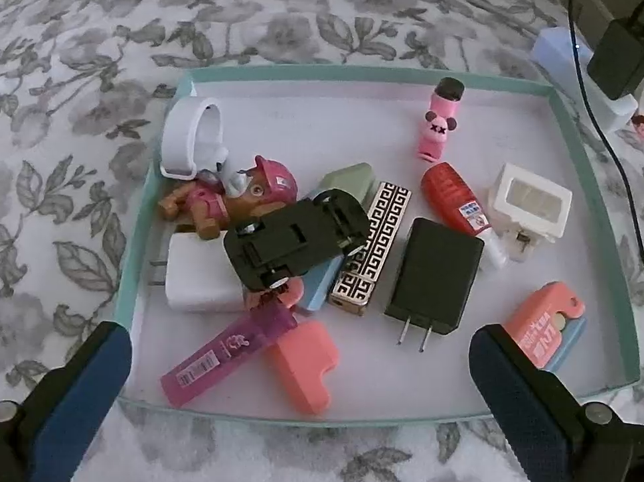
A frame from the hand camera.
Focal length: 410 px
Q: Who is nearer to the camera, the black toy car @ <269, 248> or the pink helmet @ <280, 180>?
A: the black toy car
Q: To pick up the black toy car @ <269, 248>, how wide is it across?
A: ~3.3 cm
